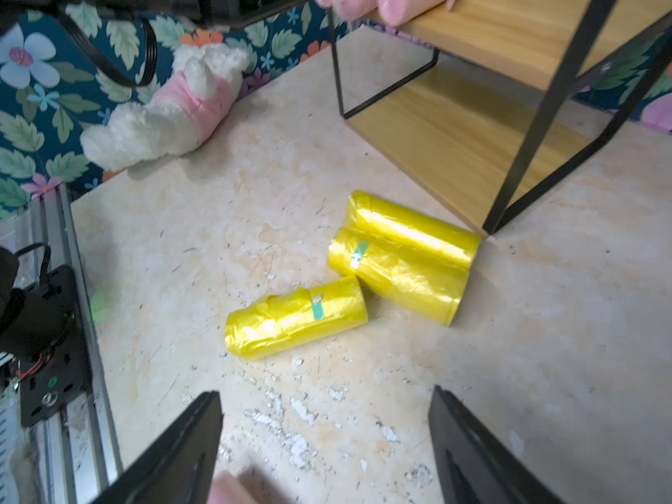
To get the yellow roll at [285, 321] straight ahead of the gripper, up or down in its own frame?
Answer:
down
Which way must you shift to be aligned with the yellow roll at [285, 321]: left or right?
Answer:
left
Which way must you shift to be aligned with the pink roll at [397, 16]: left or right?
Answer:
right
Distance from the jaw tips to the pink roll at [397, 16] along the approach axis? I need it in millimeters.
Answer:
approx. 246 mm
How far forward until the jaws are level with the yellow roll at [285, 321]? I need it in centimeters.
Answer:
approx. 14.7 cm
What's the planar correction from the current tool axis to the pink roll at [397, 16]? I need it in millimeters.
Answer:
right by 68 mm, up by 146 mm
